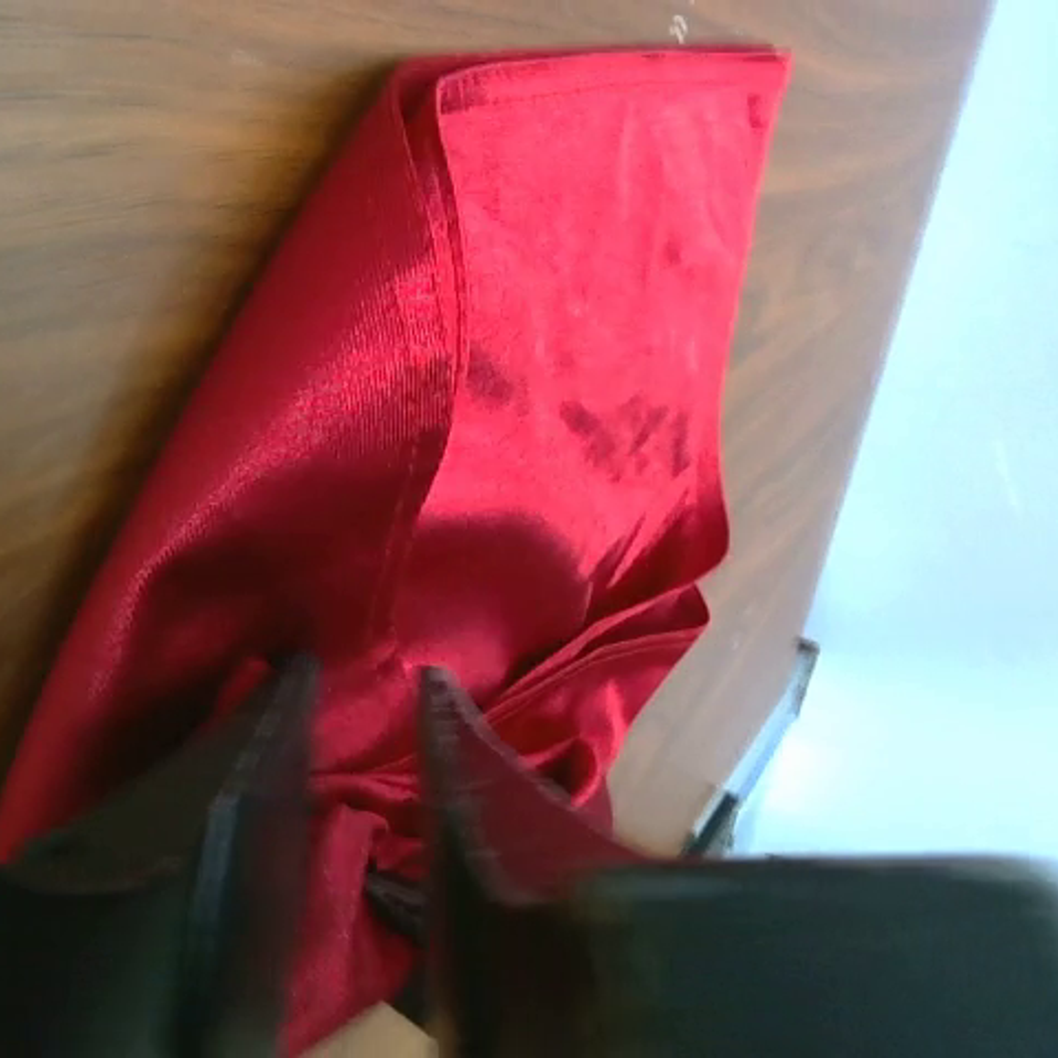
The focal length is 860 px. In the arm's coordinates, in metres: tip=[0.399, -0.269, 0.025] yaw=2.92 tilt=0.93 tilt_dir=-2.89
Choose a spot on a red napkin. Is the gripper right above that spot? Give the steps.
Red napkin: pixel (450, 258)
Spot straight below the gripper: (333, 663)
Error right in the image ≈ 0.023 m
Error up in the image ≈ 0.067 m
Image right, in the arm's axes = (cos(yaw), sin(yaw)) = (cos(2.92), sin(2.92)) = (-0.976, 0.220)
Image up, in the arm's axes = (-sin(yaw), cos(yaw)) = (-0.220, -0.976)
Move = error right × image right + error up × image up = 0.023 × (-0.976, 0.220) + 0.067 × (-0.220, -0.976) = (-0.037, -0.060) m
New position = tip + move = (0.399, -0.269) + (-0.037, -0.060) = (0.362, -0.329) m
Length of the move = √((-0.037)² + (-0.060)²) = 0.070 m
Lined up (within 0.02 m)? 0.070 ≥ 0.02, so no
